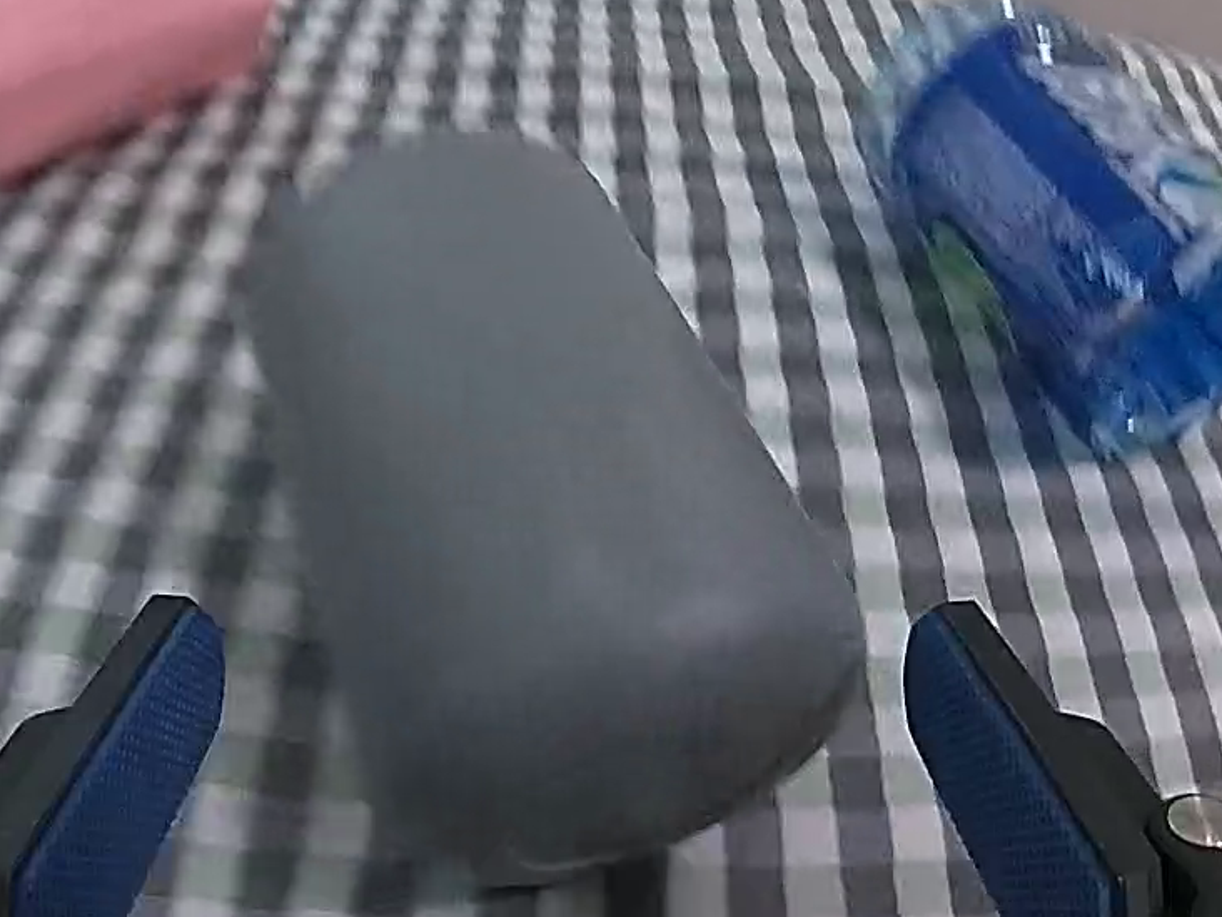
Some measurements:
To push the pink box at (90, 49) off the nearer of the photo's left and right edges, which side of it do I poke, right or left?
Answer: right
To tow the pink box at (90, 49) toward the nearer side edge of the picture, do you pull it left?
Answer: yes
